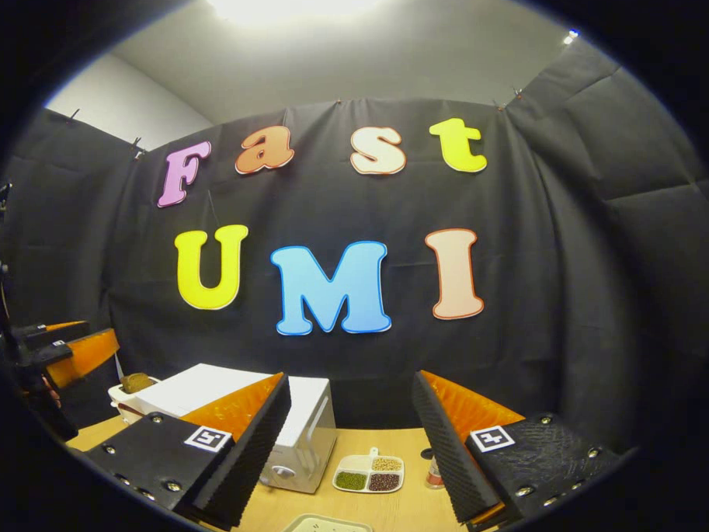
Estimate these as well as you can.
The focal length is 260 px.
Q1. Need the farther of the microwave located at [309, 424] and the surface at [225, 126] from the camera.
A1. The surface at [225, 126] is further.

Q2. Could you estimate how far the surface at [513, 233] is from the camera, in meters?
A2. It's about 0.638 m away.

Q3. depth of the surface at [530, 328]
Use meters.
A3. Maybe 0.580 m.

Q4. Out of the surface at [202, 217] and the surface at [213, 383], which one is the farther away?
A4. It's the surface at [202, 217].

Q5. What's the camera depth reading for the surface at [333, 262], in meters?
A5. Estimated at 0.715 m.

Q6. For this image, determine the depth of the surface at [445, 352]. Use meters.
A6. Somewhere near 0.655 m.

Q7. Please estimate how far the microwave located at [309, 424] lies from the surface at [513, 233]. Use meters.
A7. 0.774 m or so.

